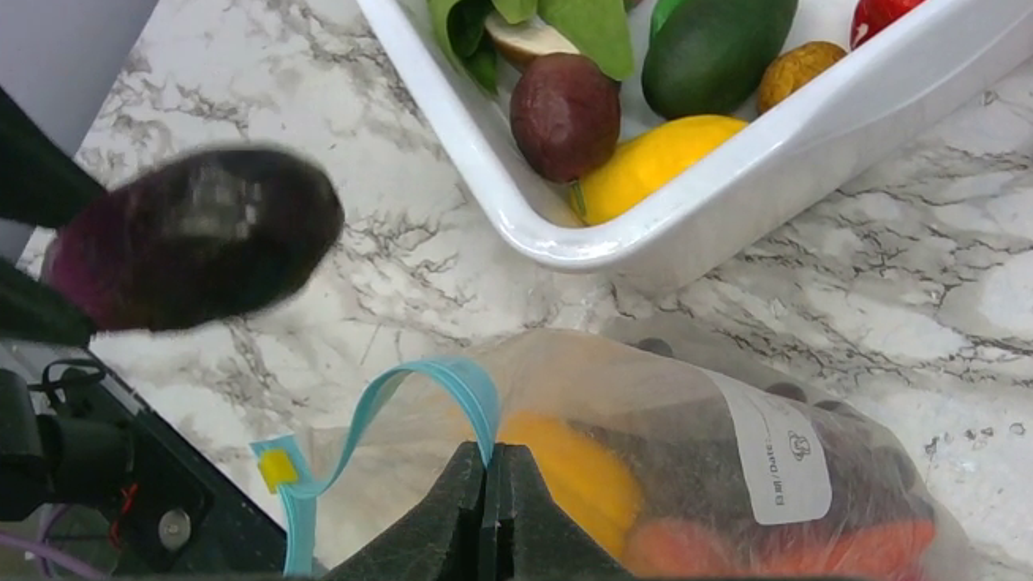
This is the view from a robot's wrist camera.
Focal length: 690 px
**Question:** Set the gripper width for the purple eggplant located at (206, 239): how wide is it in inches? Reply in plain English.
**Answer:** The span of the purple eggplant located at (206, 239) from edge to edge is 1.5 inches.

**Question:** Give me the range from the camera to the yellow pepper located at (671, 146). I need it in inches. Reply in plain English.
**Answer:** The image puts the yellow pepper located at (671, 146) at a depth of 13.2 inches.

